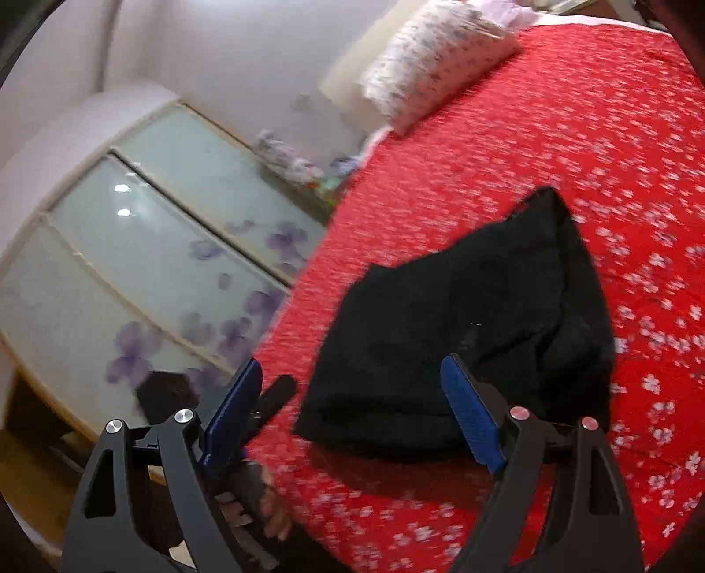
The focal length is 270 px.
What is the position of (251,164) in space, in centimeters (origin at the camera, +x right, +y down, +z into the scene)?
(-86.5, -104.4, 205.8)

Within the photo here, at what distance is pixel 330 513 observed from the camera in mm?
197

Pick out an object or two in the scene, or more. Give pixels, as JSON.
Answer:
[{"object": "bedspread", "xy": [573, 132]}, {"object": "pants", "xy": [463, 318]}]

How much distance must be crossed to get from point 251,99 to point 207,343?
1.864 metres

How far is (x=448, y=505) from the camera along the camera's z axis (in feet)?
0.430

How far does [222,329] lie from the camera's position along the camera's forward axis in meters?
1.566

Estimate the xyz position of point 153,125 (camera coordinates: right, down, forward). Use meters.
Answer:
(-1.690, -1.366, 1.534)

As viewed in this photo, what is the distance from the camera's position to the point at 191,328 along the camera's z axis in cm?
143.9

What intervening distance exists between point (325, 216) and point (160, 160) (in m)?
1.500

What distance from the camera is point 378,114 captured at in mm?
1477

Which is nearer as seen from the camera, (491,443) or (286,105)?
(491,443)

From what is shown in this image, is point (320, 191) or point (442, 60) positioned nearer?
point (442, 60)

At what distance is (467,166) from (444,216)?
133 mm

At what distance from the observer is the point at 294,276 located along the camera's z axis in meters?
2.008

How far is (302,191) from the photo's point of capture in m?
2.106

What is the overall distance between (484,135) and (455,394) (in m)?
0.546

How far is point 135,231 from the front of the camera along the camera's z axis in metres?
1.333

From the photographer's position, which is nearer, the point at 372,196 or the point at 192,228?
the point at 372,196
